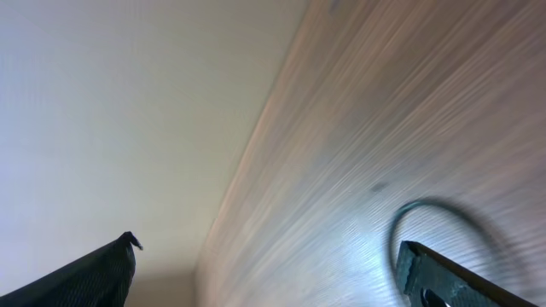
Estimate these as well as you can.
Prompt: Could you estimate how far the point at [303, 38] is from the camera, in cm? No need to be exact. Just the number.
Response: 41

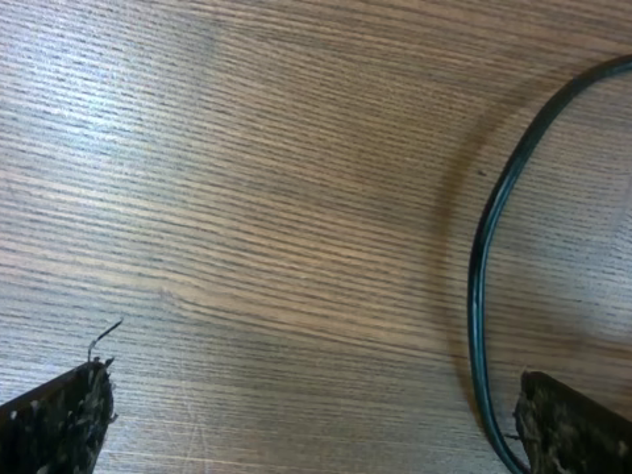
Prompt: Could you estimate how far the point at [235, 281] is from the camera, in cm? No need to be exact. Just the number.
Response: 16

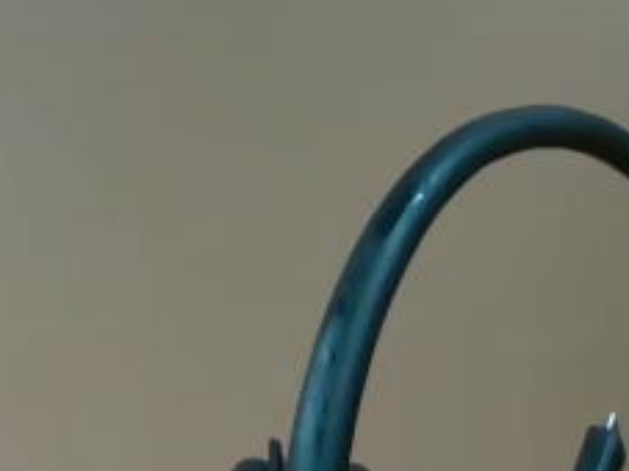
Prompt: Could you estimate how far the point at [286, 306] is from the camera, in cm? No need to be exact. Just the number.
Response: 59

